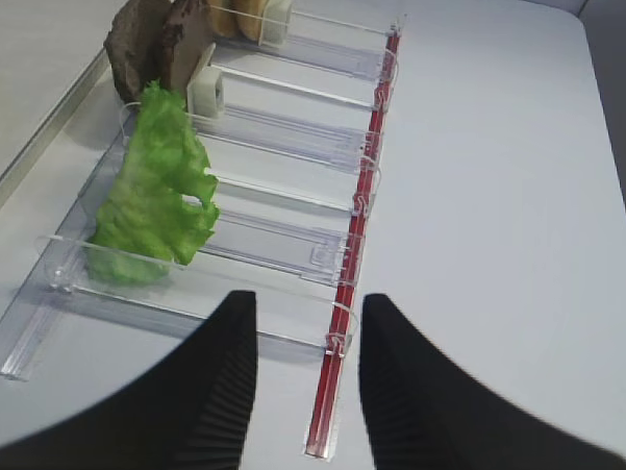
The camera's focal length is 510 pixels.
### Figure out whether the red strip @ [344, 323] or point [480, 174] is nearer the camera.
The red strip @ [344, 323].

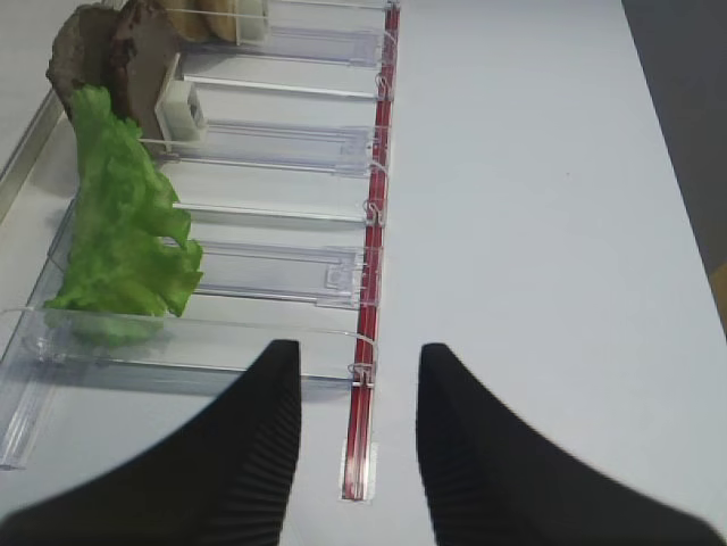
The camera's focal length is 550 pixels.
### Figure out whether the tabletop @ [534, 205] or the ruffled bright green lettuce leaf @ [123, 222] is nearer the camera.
The ruffled bright green lettuce leaf.

